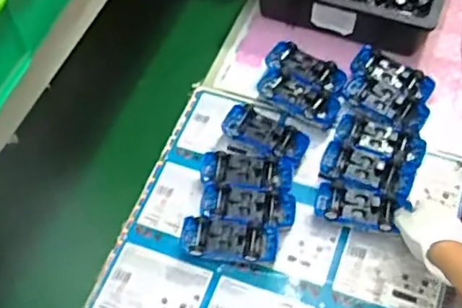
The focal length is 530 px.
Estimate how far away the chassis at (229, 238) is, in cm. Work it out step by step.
Opposite edges: (180, 236), (278, 250)
Real size ≈ 13.3 cm
Size in pixels = √((278 - 180)² + (250 - 236)²) = 99 px
Distance = focal length × real size / size in pixels = 530 × 13.3 / 99 = 71.2 cm
